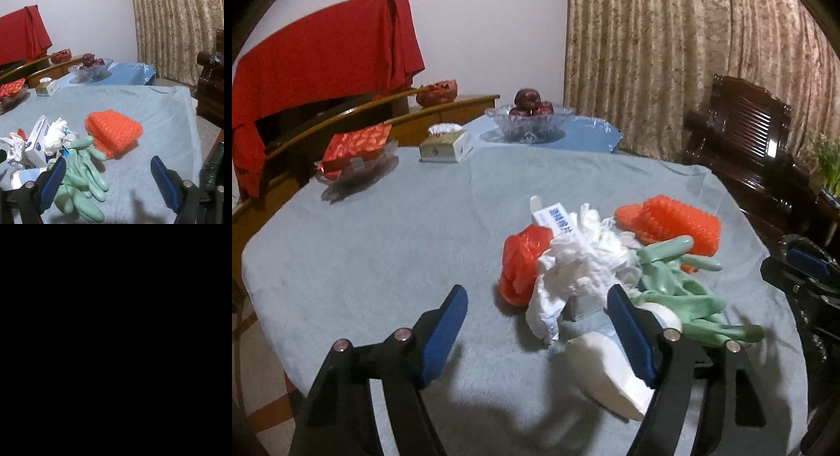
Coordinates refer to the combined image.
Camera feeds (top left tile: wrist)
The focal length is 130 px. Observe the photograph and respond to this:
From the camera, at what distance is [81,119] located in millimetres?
369

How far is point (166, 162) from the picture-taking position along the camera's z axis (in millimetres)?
206

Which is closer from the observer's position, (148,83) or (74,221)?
(74,221)

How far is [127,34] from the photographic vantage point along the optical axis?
214.0 centimetres

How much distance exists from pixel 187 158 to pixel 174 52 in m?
2.148

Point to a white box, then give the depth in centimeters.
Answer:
(36,141), 21.4 centimeters

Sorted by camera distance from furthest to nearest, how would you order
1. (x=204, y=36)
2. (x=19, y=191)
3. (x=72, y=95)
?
(x=204, y=36)
(x=72, y=95)
(x=19, y=191)

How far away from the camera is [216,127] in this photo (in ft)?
3.065

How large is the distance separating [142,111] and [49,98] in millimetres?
445

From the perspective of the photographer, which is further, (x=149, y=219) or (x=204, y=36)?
(x=204, y=36)

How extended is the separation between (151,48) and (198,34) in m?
0.964

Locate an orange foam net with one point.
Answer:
(114, 133)

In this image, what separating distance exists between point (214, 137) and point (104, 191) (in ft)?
3.637

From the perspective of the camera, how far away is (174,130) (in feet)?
0.875

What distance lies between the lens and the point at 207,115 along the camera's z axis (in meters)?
1.091

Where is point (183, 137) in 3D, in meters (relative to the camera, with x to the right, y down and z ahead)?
(0.144, 0.048, 0.233)

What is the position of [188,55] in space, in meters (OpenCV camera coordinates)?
(1.192, -0.906, 1.650)

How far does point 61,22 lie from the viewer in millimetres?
1396

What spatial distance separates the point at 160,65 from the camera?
2133 millimetres
